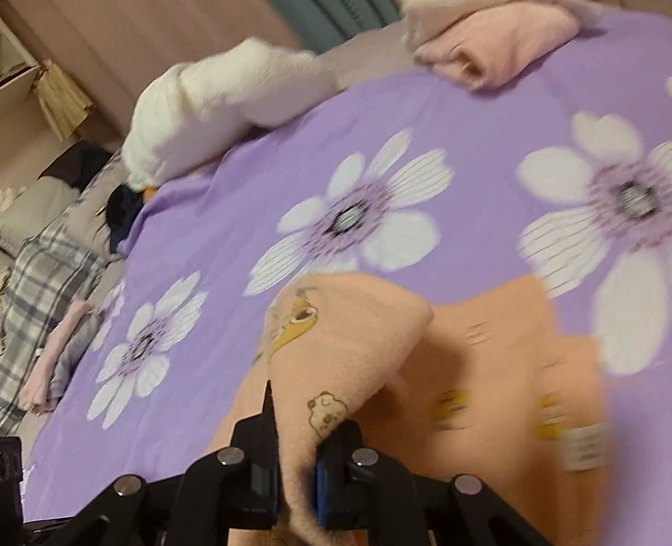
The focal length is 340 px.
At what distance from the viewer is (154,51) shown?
1053 millimetres

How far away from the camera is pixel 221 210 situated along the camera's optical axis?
21.59 inches

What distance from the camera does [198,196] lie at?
0.590 m

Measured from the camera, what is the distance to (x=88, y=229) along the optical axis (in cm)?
84.2

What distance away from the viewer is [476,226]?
0.844 ft

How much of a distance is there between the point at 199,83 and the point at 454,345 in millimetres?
514

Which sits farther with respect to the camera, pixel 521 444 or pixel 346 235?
pixel 346 235

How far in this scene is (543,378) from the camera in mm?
134

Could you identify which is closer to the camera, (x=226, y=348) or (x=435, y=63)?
(x=226, y=348)

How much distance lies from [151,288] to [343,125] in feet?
1.380

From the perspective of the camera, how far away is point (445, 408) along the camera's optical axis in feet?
0.540

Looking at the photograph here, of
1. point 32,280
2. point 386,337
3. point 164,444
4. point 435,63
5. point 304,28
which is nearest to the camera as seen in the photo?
point 386,337

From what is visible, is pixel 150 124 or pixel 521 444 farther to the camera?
pixel 150 124

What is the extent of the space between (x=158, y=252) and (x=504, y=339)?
594 mm

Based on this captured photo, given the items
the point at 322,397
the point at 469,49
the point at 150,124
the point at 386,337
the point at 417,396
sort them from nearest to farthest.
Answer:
the point at 322,397 → the point at 386,337 → the point at 417,396 → the point at 469,49 → the point at 150,124

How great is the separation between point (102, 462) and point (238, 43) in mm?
1379

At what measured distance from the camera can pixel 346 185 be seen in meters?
0.406

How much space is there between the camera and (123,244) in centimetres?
67.9

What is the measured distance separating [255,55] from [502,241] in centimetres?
41.1

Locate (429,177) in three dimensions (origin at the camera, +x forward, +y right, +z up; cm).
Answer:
(33.0, 9.8, 10.0)

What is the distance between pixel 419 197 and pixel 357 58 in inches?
23.22

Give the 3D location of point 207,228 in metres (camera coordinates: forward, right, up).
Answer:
(0.548, -0.220, 0.081)

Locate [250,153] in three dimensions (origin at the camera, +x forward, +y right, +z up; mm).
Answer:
(524, -137, 203)
